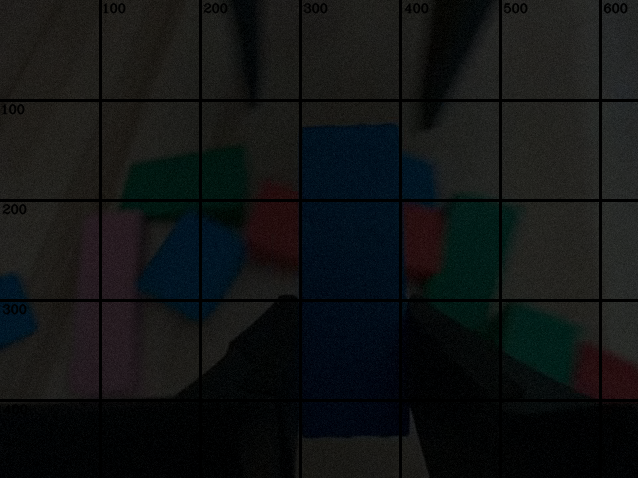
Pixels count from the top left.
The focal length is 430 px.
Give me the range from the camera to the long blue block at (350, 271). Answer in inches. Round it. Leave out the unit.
4
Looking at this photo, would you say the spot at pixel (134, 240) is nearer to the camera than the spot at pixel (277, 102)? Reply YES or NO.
YES
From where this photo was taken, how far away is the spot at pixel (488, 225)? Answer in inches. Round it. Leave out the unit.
7
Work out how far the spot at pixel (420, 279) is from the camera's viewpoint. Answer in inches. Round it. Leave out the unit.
8
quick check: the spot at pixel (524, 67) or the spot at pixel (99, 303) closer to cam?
spot at pixel (99, 303)
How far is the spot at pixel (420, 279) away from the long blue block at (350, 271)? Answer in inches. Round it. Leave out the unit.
4
